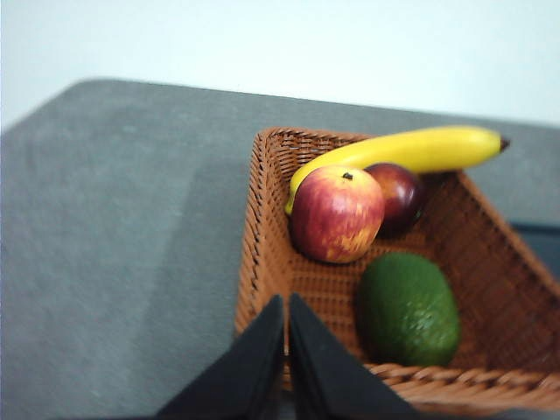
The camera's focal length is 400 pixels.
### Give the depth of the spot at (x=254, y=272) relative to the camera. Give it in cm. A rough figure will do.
22 cm

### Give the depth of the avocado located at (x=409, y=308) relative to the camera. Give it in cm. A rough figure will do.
22 cm

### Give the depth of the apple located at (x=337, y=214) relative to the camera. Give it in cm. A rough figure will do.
28 cm

